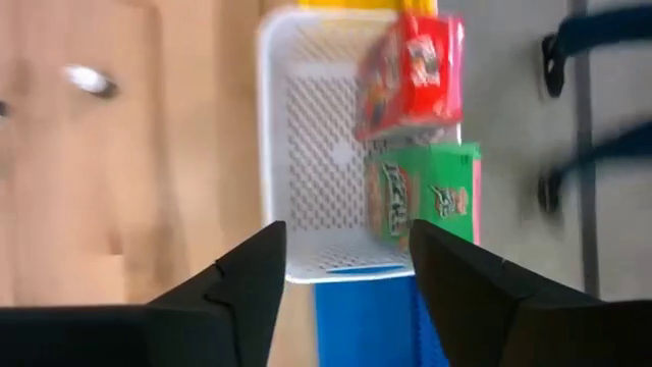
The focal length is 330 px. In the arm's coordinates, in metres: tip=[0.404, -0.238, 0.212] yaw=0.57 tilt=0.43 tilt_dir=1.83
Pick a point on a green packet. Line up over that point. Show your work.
Green packet: pixel (422, 177)
Where the gripper would land: (304, 211)
Error right in the image ~ 0.065 m
Error up in the image ~ 0.026 m
Image right, in the arm's axes = (cos(yaw), sin(yaw)) = (cos(0.57), sin(0.57)) = (0.842, 0.540)
Image up, in the arm's axes = (-sin(yaw), cos(yaw)) = (-0.540, 0.842)
Move = error right * image right + error up * image up = 0.065 * (0.842, 0.540) + 0.026 * (-0.540, 0.842) = (0.041, 0.057) m
New position = tip + move = (0.404, -0.238) + (0.041, 0.057) = (0.445, -0.181) m
Length of the move = sqrt(0.041**2 + 0.057**2) = 0.070 m
Lined up to begin with (within 0.02 m)? 0.070 >= 0.02, so no
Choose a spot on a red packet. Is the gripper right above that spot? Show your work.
Red packet: pixel (411, 66)
Where the gripper would land: (304, 211)
Error right in the image ~ 0.055 m
Error up in the image ~ 0.094 m
Image right, in the arm's axes = (cos(yaw), sin(yaw)) = (cos(0.57), sin(0.57)) = (0.842, 0.540)
Image up, in the arm's axes = (-sin(yaw), cos(yaw)) = (-0.540, 0.842)
Move = error right * image right + error up * image up = 0.055 * (0.842, 0.540) + 0.094 * (-0.540, 0.842) = (-0.004, 0.109) m
New position = tip + move = (0.404, -0.238) + (-0.004, 0.109) = (0.400, -0.129) m
Length of the move = sqrt((-0.004)**2 + 0.109**2) = 0.109 m
Lined up (within 0.02 m)? 0.109 >= 0.02, so no
